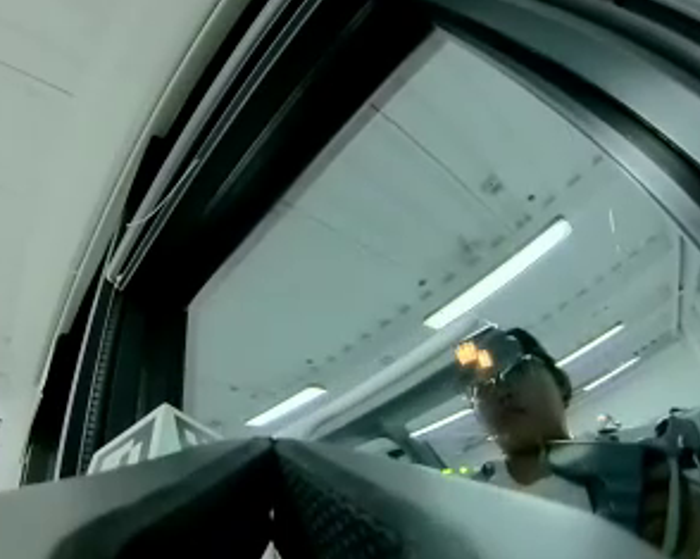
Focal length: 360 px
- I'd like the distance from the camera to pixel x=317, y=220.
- The estimated depth of pixel x=317, y=220 from the camera is 2.09 meters.
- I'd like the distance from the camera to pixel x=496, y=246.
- The estimated depth of pixel x=496, y=246 from the camera is 2.65 meters.
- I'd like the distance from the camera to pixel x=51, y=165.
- The estimated depth of pixel x=51, y=165 from the camera is 1.35 meters.
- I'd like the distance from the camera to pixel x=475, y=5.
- The estimated depth of pixel x=475, y=5 from the camera is 0.26 meters.
